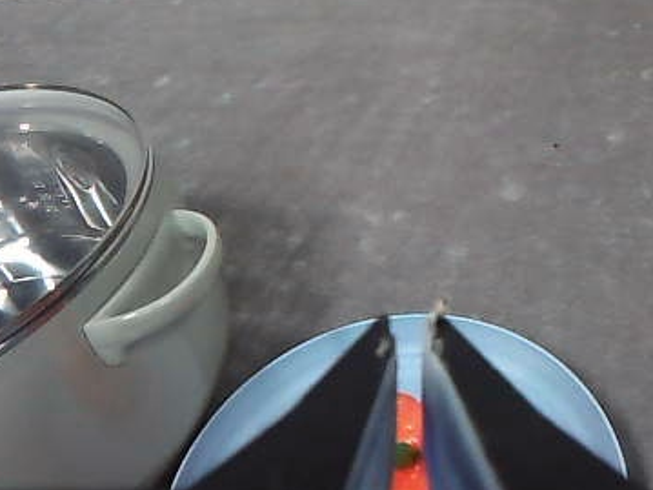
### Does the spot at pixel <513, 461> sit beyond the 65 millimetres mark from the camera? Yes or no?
Yes.

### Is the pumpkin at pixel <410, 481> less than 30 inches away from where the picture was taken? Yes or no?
Yes.

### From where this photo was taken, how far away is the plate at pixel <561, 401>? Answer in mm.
380 millimetres.

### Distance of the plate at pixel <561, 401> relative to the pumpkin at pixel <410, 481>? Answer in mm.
93 millimetres.

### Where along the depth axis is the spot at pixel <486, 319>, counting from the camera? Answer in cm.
44.6 centimetres.

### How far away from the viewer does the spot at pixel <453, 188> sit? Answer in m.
0.536 metres.

